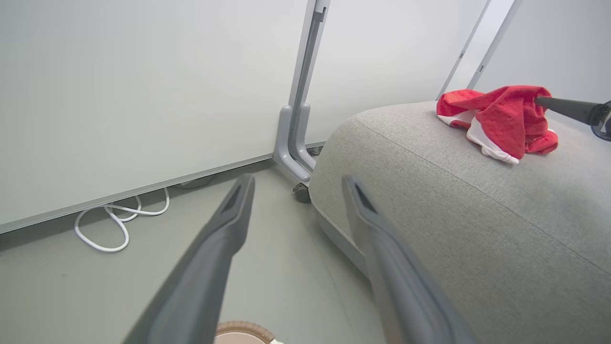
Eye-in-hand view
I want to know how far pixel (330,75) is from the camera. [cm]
about 73.7 centimeters

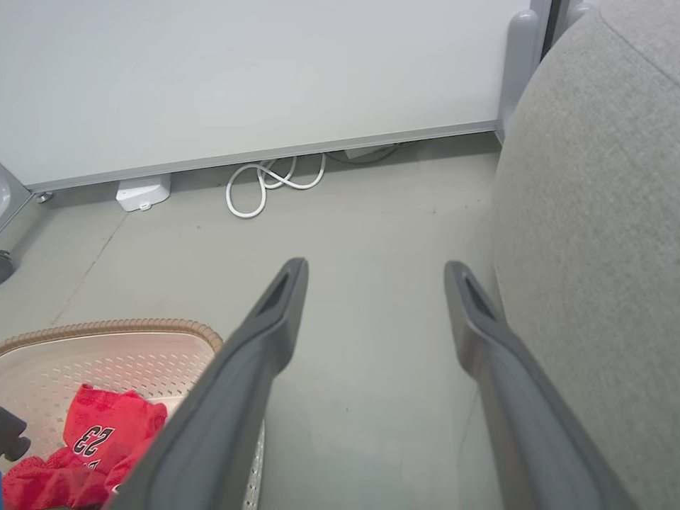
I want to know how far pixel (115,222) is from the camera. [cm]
about 71.4 centimeters

